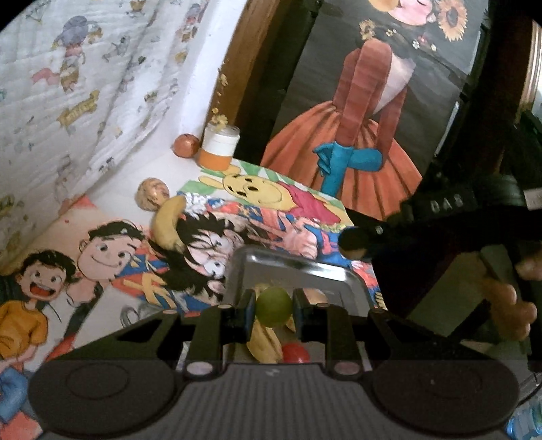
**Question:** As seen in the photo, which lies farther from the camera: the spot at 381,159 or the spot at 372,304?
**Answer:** spot at 381,159

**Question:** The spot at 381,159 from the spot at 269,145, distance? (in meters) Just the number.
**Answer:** 0.413

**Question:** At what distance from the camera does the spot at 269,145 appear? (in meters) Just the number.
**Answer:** 0.850

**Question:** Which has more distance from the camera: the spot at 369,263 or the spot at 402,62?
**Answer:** spot at 402,62

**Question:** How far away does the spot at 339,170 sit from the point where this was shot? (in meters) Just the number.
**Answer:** 0.874

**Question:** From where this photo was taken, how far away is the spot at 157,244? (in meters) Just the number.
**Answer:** 0.313

